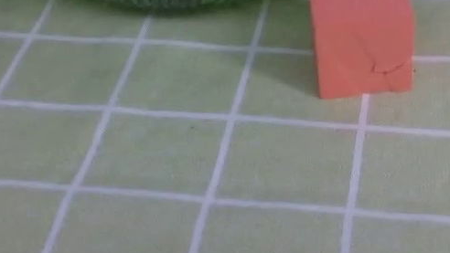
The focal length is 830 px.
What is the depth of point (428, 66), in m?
0.323
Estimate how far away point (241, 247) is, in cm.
26.8
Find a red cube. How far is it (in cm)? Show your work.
Position in the image: (361, 26)
Endpoints: (313, 35), (414, 24)
Size in pixels = √((414 - 313)² + (35 - 24)²) = 102 px
Physical size ≈ 3.6 cm
Distance from the camera = focal length · physical size / size in pixels = 830 · 3.6 / 102 = 29.3 cm
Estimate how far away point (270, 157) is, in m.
0.294
